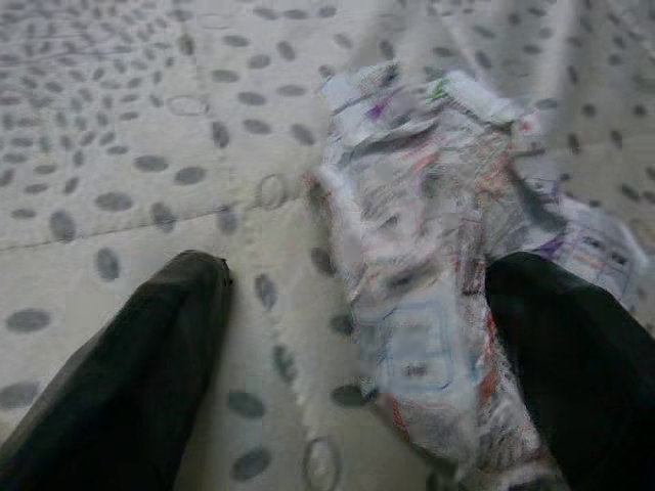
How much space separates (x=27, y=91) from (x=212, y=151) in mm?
50

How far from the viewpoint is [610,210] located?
12.5 cm

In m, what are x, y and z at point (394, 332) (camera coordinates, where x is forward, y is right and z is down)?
(0.082, 0.014, 0.017)

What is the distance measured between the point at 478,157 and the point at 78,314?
9.9 centimetres

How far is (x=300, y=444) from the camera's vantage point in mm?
81

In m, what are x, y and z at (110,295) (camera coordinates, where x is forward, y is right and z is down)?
(0.088, -0.046, 0.011)

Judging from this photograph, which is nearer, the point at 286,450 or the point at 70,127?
the point at 286,450

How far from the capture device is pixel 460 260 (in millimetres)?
87

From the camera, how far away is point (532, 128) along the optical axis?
12.7cm

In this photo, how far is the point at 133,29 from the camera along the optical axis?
0.122 metres

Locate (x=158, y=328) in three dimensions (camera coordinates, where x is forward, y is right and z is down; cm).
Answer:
(6.7, -2.7, 1.4)

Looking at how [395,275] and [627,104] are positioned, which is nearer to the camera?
[395,275]

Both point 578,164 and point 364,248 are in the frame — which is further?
point 578,164

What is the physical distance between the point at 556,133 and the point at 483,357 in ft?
0.294

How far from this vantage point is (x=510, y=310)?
3.60 inches

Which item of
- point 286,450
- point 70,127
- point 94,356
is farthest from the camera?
point 70,127

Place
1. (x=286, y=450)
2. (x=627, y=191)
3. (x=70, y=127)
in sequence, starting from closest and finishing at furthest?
1. (x=286, y=450)
2. (x=70, y=127)
3. (x=627, y=191)

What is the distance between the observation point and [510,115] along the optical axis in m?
0.112

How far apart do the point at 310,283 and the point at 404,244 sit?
24 mm

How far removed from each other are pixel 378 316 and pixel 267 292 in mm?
27

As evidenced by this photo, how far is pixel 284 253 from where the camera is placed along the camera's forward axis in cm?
10.0

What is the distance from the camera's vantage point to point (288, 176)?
11.0cm

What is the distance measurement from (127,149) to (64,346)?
50 mm
